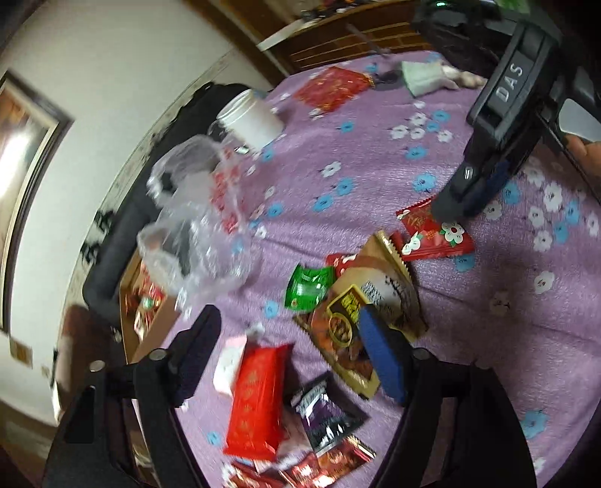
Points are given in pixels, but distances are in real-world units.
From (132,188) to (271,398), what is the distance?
4.992 feet

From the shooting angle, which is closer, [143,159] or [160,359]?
[160,359]

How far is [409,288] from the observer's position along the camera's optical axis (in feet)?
0.49

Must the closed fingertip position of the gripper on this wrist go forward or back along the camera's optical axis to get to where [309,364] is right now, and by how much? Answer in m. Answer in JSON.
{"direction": "forward", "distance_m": 0.053}

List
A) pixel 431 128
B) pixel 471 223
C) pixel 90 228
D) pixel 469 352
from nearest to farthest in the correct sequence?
pixel 469 352 < pixel 471 223 < pixel 431 128 < pixel 90 228

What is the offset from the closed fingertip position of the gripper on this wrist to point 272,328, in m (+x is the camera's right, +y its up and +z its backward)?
(-0.017, -0.048, -0.093)

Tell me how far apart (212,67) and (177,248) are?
1717 mm

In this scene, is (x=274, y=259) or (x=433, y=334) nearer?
(x=433, y=334)

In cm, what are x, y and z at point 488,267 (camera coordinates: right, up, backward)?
(14.9, -1.6, -12.6)

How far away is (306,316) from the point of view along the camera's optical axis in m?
0.20

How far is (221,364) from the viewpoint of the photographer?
0.695 ft

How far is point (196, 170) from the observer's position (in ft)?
0.95

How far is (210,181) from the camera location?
0.33 meters

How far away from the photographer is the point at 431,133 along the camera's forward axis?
0.684ft

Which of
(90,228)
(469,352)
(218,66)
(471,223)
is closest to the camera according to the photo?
(469,352)

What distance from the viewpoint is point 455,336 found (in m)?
0.12

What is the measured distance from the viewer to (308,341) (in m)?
0.20

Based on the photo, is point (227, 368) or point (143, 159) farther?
point (143, 159)

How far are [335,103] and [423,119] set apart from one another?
0.575 ft

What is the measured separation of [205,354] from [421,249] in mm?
153

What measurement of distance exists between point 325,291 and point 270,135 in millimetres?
325

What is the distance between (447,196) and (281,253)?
0.598ft

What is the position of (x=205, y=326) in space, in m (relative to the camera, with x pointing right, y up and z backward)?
(-0.036, -0.035, -0.092)

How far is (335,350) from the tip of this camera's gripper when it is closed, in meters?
0.05

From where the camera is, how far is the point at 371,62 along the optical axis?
363mm

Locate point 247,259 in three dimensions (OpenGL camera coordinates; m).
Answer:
(-0.051, -0.016, -0.281)

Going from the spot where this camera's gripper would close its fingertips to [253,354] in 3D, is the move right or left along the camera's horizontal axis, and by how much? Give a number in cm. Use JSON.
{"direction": "left", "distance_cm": 3.3}
